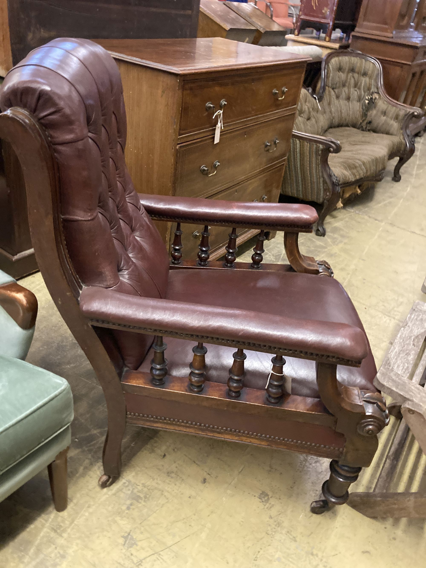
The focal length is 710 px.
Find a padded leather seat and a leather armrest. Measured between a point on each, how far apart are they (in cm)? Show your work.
Padded leather seat: pixel (272, 302), depth ≈ 171.9 cm
Leather armrest: pixel (225, 325), depth ≈ 138.7 cm
Gap across the image ≈ 12.6 cm
Depth gap = 171.9 − 138.7 = 33.2 cm
Total distance = √(gap across the image² + depth gap²) = √(12.6² + 33.2²) = 35.5 cm
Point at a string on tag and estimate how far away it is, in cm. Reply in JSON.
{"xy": [218, 125], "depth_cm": 202.2}
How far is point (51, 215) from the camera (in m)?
1.356
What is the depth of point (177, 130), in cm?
189.5
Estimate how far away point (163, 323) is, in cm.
139.4
